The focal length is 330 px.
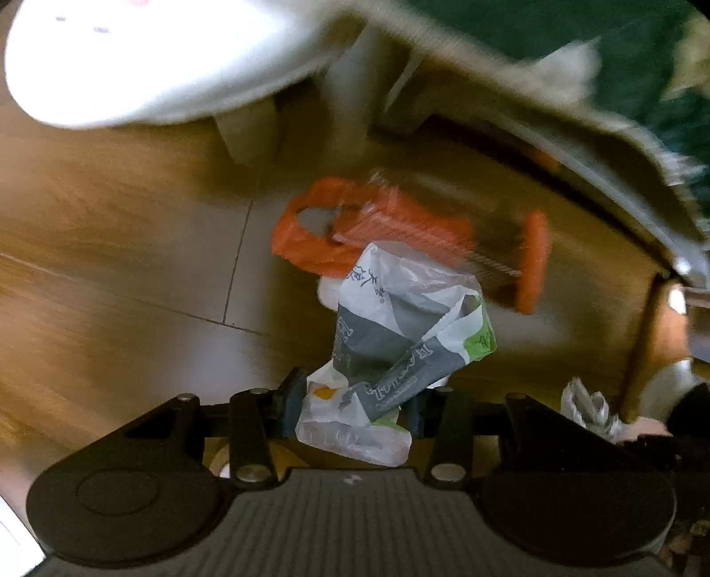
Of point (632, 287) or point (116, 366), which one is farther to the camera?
point (632, 287)

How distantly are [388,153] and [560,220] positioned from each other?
0.765 ft

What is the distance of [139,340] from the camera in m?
0.285

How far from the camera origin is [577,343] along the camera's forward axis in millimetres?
376

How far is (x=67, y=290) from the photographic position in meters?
0.258

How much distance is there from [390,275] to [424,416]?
0.054 metres

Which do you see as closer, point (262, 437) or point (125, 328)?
point (262, 437)

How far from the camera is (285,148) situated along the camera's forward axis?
290 millimetres

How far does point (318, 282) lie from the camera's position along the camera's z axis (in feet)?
1.005

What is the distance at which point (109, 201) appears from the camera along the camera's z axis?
10.24 inches

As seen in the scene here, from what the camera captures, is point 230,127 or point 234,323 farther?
point 234,323

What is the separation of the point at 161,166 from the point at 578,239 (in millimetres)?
493

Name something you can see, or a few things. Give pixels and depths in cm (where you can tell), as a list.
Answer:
- orange plastic bag (368, 231): 23.9 cm
- pale furniture leg (249, 129): 22.8 cm
- pale fringe (577, 67)
- wooden leg (644, 346)

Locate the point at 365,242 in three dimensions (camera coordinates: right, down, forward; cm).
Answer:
(1.1, -4.0, 24.7)

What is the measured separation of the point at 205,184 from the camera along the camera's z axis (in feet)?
0.923

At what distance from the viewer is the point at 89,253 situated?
0.261 metres

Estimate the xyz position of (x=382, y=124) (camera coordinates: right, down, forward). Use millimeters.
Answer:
(30, -159, 279)

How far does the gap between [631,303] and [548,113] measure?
39.9cm
